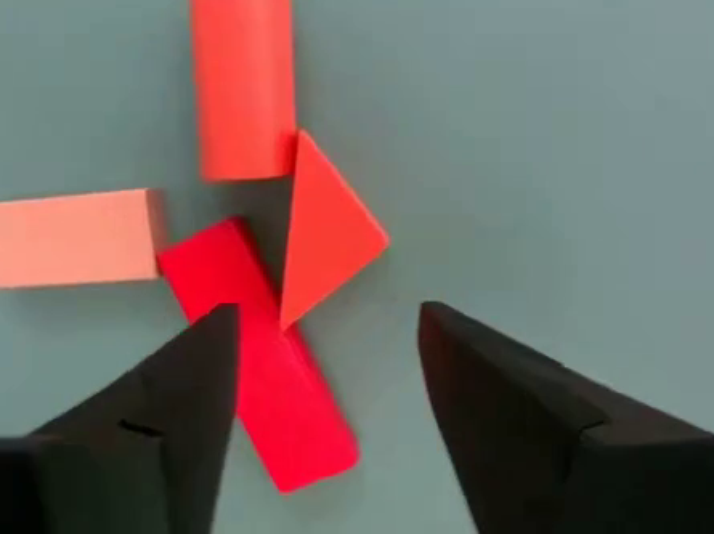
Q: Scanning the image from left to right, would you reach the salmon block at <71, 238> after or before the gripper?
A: before
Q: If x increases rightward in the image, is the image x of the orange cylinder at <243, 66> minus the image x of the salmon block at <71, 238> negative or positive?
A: positive
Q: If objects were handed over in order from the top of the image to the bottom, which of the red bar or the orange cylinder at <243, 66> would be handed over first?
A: the orange cylinder
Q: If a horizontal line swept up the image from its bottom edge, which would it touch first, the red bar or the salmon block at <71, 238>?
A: the red bar
